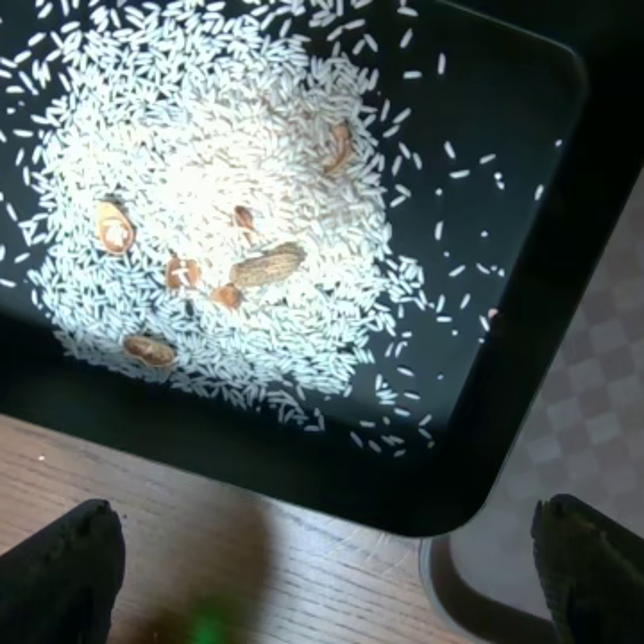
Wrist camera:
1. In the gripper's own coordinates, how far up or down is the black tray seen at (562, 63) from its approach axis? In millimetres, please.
Up by 65 millimetres.
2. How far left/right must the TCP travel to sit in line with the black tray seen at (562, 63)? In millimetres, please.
Right by 83 millimetres.
